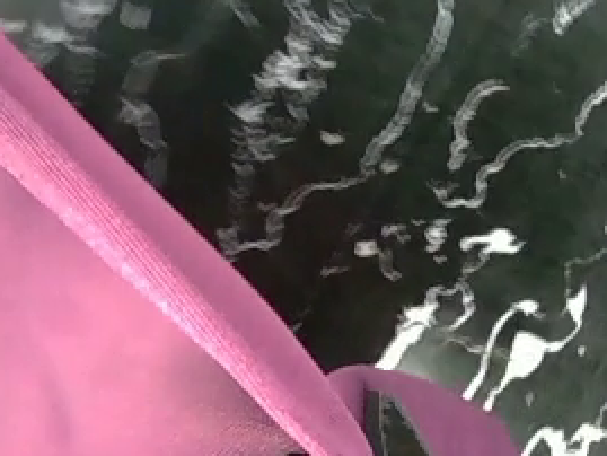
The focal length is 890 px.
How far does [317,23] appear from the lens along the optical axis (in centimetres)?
37.8

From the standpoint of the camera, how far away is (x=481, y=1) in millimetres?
365

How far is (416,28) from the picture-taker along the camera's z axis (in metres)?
0.370

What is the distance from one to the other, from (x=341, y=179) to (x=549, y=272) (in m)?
0.095

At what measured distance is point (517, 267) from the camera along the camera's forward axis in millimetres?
359

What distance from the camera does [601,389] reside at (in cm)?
35.1

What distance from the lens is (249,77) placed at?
1.258ft

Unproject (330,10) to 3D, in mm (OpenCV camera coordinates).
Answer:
(12, -91, 377)

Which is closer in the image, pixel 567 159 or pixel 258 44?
pixel 567 159

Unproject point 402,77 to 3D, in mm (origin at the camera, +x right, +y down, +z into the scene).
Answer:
(42, -62, 371)

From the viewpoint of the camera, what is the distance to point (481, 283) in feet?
1.188

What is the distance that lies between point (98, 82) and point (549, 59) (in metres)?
0.192

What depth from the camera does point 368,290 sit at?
37.1cm

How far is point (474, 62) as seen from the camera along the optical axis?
0.365 m

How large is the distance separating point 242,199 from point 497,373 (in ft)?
0.428

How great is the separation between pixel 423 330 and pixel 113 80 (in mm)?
172

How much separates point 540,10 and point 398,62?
0.061 meters

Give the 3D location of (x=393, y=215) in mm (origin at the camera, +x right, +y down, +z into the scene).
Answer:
(38, -5, 370)

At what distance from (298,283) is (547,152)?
0.383 ft
